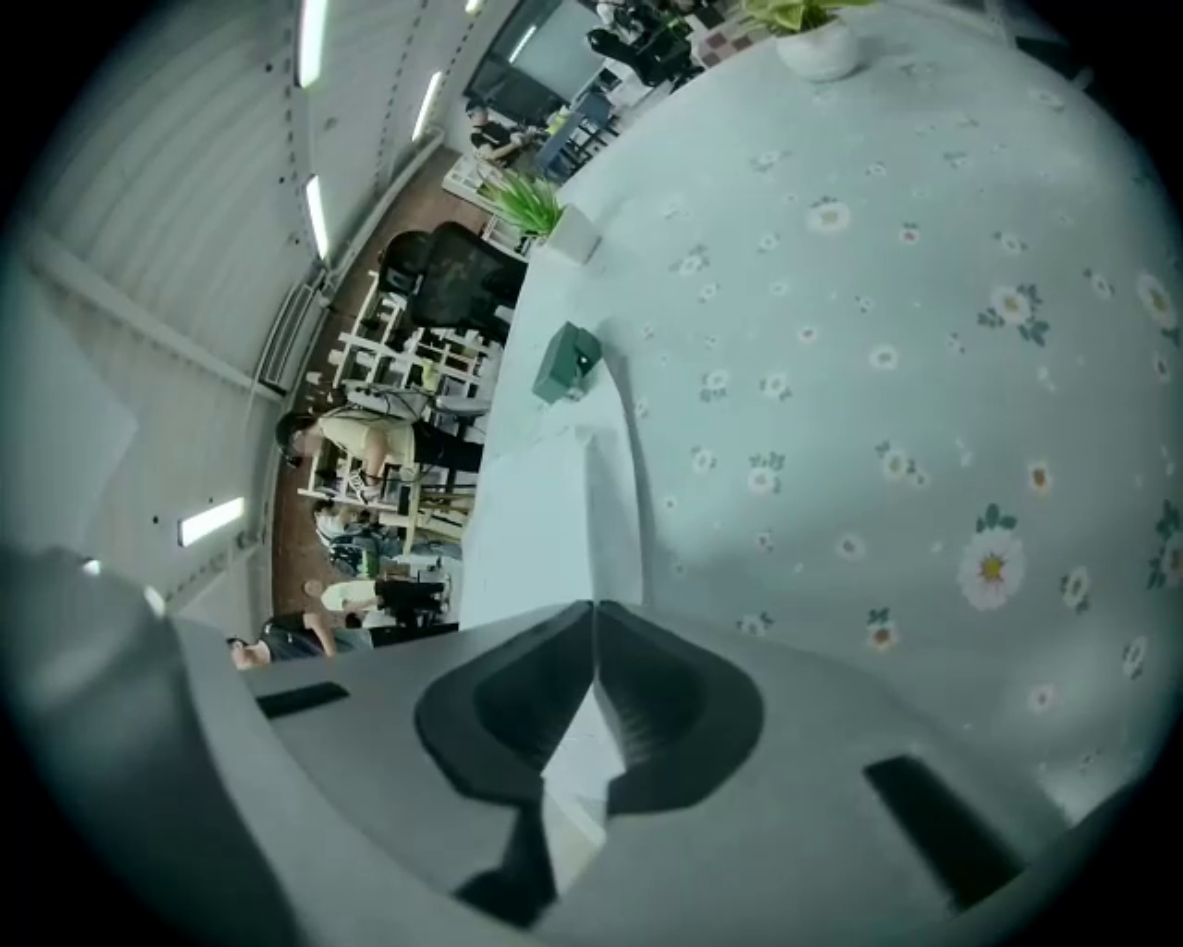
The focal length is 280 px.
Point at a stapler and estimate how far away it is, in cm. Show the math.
Pixel: (568, 359)
Edges: (546, 349), (582, 379)
Size in the image = √((582 - 546)² + (379 - 349)²) = 47 px
Actual size ≈ 3.1 cm
Distance = focal length · actual size / size in the image = 280 · 3.1 / 47 = 18.5 cm
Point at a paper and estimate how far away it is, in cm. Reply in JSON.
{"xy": [536, 529], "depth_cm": 19.9}
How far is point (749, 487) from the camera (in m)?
0.10
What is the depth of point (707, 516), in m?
0.11
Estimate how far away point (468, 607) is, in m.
0.30
